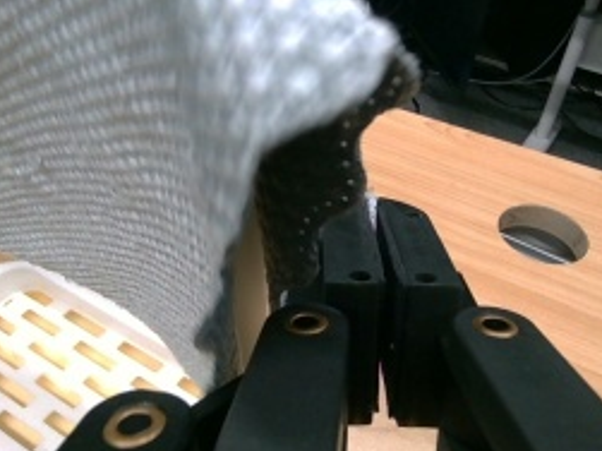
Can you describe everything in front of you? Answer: Black gripper fingers are in the foreground beside a grey textured fabric item with a dark underside. A white slotted plastic container sits at the lower left, and a light wood-coloured table with a round hole in it is on the right. Behind the table is a dark floor area with a pale metal leg and some cables.
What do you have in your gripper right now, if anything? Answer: The gripper appears to be pinching the edge of a grey knitted fabric item with a dark, dotted underside.
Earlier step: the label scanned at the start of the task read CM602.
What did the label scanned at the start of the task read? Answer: It read CM602.
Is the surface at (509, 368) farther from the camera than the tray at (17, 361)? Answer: no
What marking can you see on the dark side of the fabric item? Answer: It has small, light-coloured dots spread across it.
